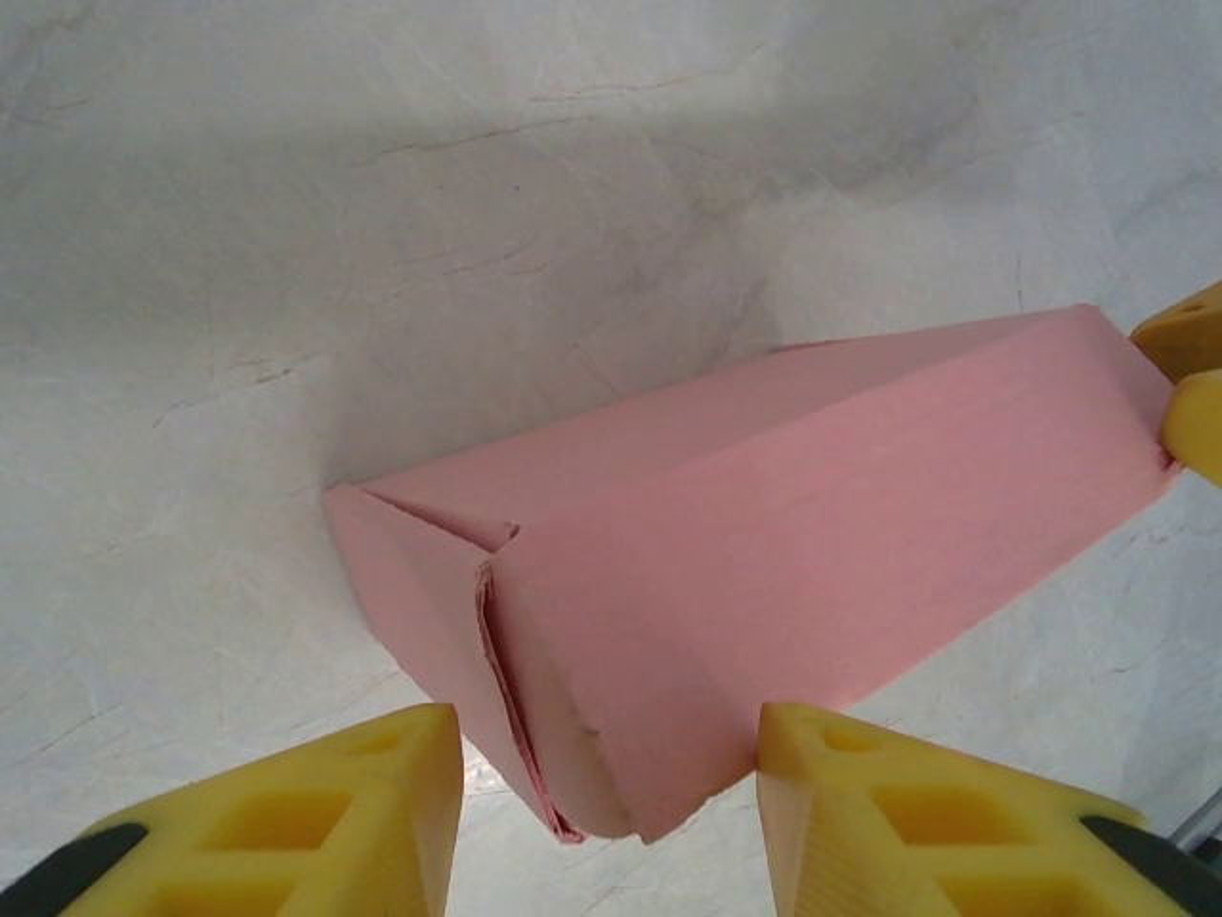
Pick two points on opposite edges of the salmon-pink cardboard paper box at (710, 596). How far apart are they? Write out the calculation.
Actual size ≈ 15.2 cm
Edges: (423, 686), (1165, 456)
Apparent size = sqrt((1165 - 423)^2 + (686 - 456)^2) = 777 px
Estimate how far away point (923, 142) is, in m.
0.284
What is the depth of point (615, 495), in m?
0.102
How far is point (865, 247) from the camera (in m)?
0.270
